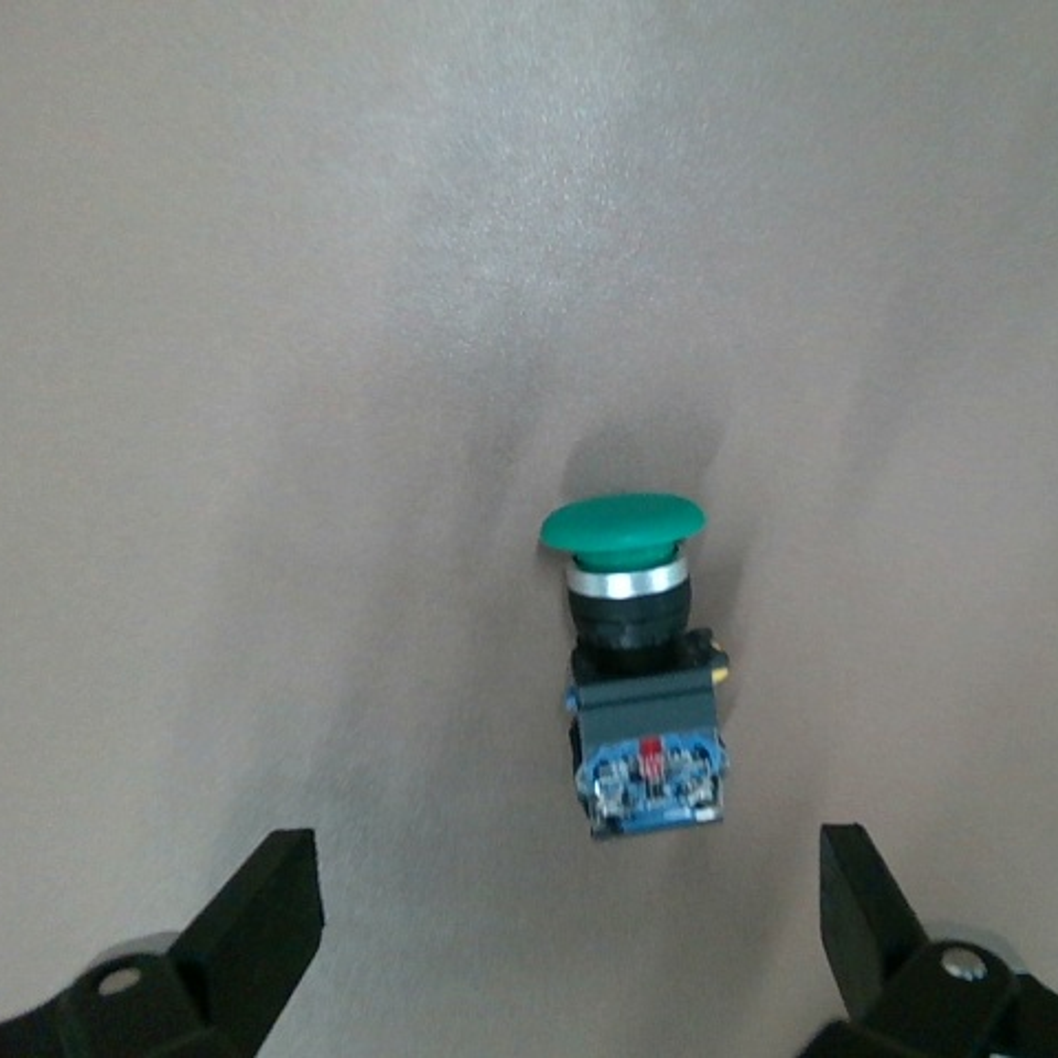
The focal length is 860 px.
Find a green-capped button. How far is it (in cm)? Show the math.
Position in the image: (631, 530)
Opposite edges: (541, 533), (695, 533)
Size in the image = 695 - 541 = 154 px
True size ~ 3.6 cm
Distance from the camera = focal length * true size / size in the image = 860 * 3.6 / 154 = 20.1 cm
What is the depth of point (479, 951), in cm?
23.8
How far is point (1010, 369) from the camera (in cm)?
22.4
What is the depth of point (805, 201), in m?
0.210
